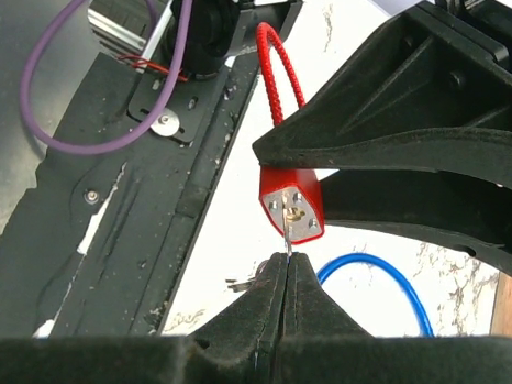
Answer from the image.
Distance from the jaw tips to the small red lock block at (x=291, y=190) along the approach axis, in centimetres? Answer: 2.8 cm
